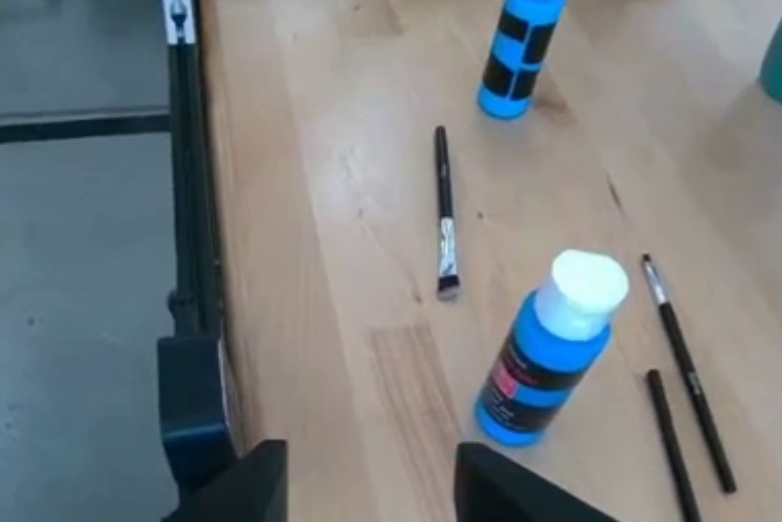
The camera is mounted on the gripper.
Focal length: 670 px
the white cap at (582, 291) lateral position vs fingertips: 8.0 cm to the right.
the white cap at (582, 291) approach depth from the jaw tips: 12.6 cm.
